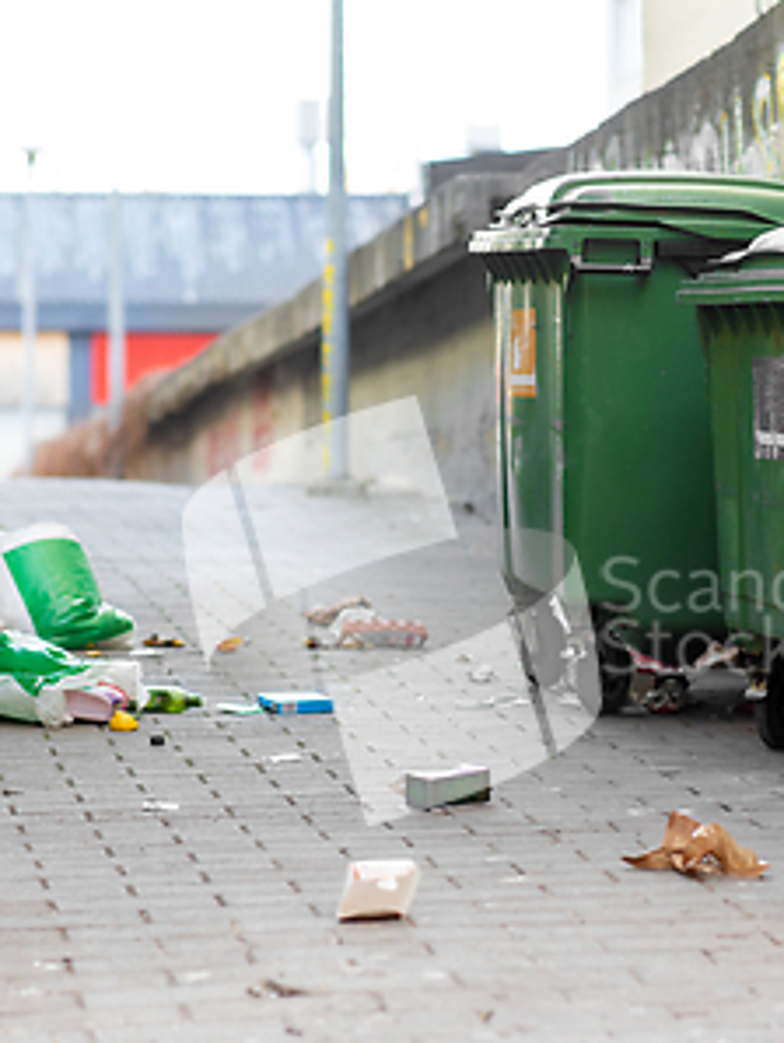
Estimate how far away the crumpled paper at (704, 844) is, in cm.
1067.2
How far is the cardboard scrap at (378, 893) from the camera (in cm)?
958.6
